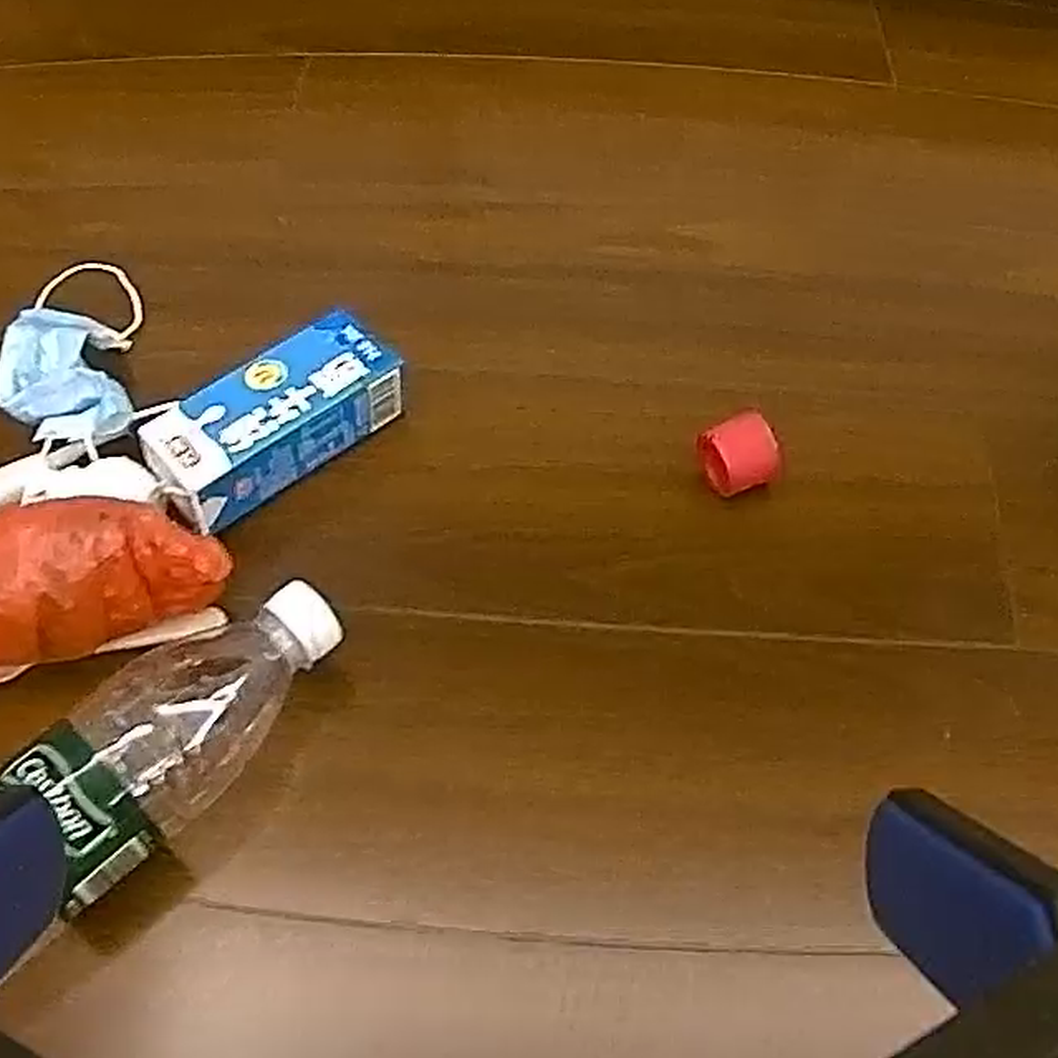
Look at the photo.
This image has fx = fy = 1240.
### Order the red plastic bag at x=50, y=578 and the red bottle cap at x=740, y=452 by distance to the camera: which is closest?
red plastic bag

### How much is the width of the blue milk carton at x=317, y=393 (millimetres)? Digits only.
60

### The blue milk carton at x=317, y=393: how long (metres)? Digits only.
0.124

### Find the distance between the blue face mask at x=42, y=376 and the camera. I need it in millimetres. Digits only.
598

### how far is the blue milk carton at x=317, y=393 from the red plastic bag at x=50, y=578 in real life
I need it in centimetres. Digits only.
15.4

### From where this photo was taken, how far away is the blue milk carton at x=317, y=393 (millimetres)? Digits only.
569

